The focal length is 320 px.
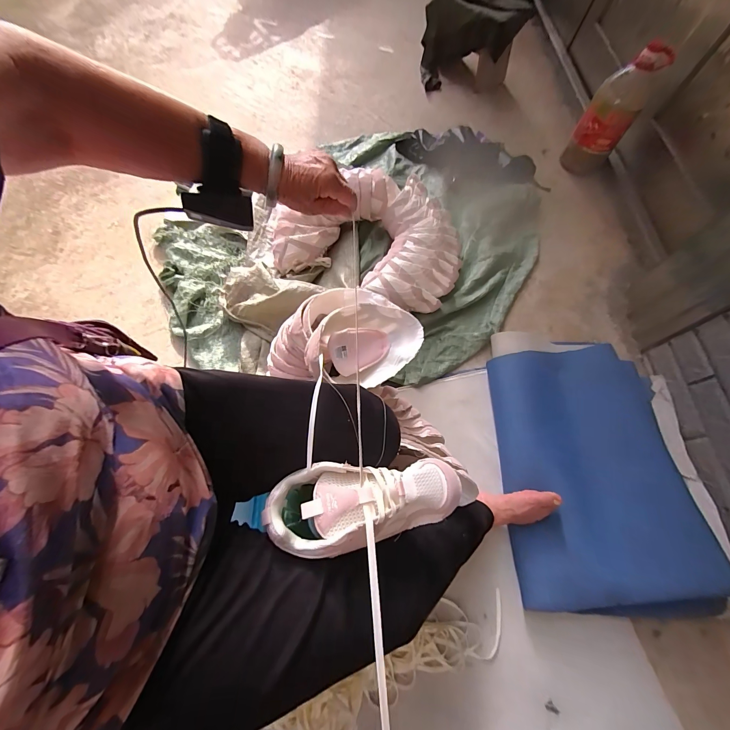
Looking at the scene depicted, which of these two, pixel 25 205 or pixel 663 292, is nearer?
pixel 663 292

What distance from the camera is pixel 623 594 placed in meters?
0.596

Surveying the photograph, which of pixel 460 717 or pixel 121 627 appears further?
pixel 460 717

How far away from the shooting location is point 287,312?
80.8 cm

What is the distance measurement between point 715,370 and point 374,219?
929 millimetres

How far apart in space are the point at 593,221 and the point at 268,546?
138.5 cm

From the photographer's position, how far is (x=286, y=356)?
697 mm

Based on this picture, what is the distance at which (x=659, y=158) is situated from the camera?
1.086 m

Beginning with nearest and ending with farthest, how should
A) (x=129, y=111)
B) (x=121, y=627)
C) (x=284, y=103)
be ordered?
1. (x=121, y=627)
2. (x=129, y=111)
3. (x=284, y=103)

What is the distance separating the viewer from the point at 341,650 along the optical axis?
33.5cm

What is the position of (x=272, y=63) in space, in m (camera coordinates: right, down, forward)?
(-0.413, -1.351, 1.432)

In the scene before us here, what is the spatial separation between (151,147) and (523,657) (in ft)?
3.174

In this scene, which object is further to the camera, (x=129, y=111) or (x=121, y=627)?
(x=129, y=111)

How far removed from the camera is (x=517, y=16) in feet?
3.780

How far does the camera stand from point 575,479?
72.5cm

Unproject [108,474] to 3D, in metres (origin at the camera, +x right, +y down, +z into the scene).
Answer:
(-0.183, 0.078, 0.228)

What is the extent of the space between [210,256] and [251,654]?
0.928 m

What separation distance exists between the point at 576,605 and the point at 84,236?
1.553m

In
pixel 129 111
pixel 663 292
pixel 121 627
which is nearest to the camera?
pixel 121 627

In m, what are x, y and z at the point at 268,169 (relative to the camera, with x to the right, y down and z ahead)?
(-0.106, -0.215, 0.352)

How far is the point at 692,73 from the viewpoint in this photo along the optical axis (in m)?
0.957

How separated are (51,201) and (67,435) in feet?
4.225

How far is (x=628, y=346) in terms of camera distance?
35.62 inches
